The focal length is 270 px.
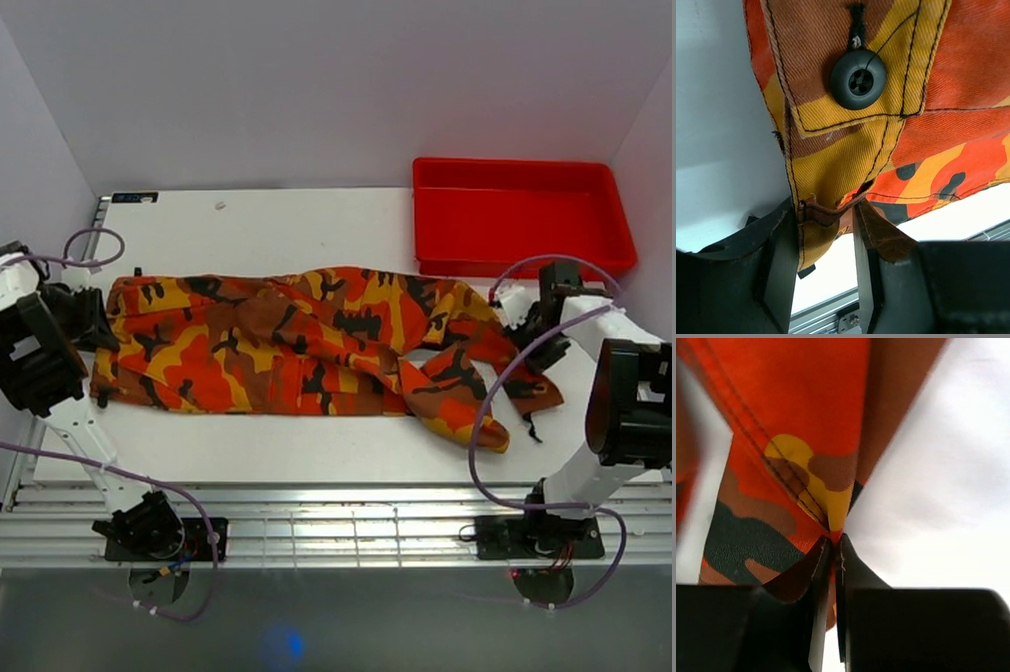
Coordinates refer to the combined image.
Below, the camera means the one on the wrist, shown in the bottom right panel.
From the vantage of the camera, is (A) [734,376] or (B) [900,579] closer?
(A) [734,376]

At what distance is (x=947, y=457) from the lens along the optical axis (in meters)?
0.12

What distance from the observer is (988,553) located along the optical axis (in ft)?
0.52

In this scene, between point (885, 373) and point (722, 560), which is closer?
point (885, 373)

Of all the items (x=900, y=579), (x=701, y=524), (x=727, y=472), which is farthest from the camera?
(x=900, y=579)

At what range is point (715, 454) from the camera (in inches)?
4.75

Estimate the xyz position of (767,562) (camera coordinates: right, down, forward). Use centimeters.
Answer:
(-4.1, 3.1, 14.9)

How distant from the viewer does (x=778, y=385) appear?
104mm

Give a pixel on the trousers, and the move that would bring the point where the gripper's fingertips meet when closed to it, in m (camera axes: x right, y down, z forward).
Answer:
[796,407], offset (-0.014, -0.058, -0.041)

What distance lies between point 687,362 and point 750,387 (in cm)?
2.3

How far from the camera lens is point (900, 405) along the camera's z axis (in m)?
0.11

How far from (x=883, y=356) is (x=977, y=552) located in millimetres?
119

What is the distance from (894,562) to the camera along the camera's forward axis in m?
0.16

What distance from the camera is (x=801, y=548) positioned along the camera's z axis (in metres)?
0.15

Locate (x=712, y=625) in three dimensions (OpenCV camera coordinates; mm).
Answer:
(-15, 14, 31)

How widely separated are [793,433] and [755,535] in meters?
0.06

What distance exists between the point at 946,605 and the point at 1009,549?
149 mm

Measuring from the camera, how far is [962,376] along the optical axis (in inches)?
3.94
